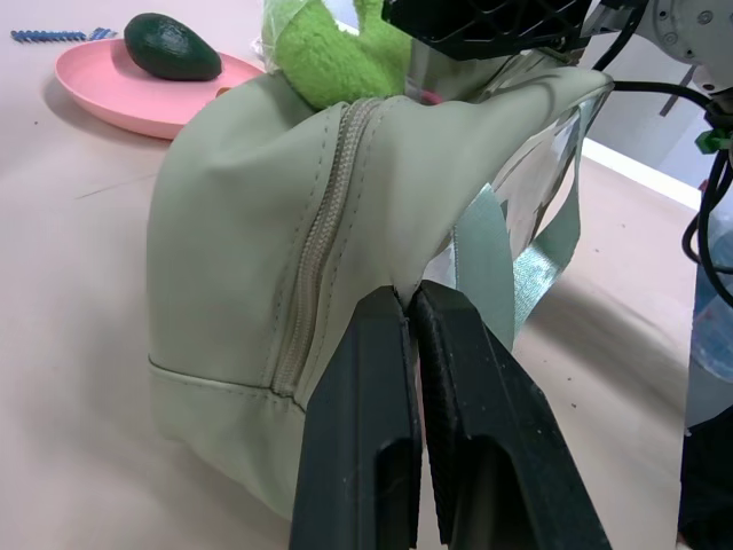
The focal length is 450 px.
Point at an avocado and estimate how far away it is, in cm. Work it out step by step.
Pixel: (172, 45)
Opposite edges: (153, 76), (189, 28)
Size in the image = sqrt((189 - 153)^2 + (76 - 28)^2) = 60 px
Actual size ≈ 5.8 cm
Distance from the camera = focal length * actual size / size in the image = 450 * 5.8 / 60 = 43.5 cm
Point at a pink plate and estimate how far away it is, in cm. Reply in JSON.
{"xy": [126, 96], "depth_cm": 40.1}
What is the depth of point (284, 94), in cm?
14.5
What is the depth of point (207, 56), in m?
0.45
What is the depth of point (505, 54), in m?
0.15
